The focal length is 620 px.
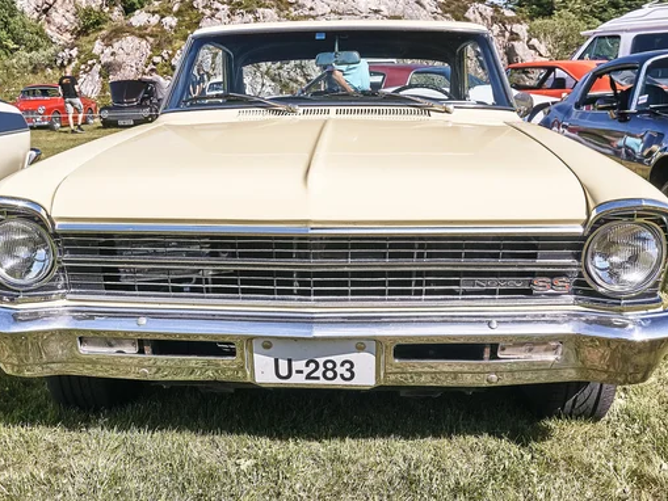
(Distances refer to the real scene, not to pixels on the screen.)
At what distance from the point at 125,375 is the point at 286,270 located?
686mm

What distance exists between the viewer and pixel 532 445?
236 cm

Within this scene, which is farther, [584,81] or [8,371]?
[584,81]

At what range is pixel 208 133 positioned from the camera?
2681mm

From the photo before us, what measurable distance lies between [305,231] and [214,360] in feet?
1.77

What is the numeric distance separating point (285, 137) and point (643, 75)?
3728 millimetres

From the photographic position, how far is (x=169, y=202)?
75.9 inches

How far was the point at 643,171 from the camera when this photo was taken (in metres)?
4.49

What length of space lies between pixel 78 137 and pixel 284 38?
13.2 meters

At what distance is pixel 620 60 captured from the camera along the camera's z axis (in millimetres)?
5420

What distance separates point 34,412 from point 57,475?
49 centimetres

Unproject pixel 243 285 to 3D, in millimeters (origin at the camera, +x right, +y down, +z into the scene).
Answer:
(-296, 114, 2012)

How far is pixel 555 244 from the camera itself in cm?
196

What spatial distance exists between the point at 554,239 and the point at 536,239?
55mm

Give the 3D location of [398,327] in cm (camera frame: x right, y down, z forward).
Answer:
(20, 24, 196)

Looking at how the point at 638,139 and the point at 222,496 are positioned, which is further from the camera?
the point at 638,139

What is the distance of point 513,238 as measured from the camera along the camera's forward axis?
194cm

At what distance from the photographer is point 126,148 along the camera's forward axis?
96.3 inches

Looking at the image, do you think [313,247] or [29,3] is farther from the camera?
[29,3]

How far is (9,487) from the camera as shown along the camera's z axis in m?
2.09

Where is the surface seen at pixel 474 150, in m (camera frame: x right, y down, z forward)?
(0.51, -0.37, 2.27)

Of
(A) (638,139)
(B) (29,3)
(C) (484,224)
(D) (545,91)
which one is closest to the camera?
(C) (484,224)

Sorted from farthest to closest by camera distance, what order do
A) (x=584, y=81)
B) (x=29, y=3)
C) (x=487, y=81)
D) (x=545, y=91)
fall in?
(x=29, y=3)
(x=545, y=91)
(x=584, y=81)
(x=487, y=81)
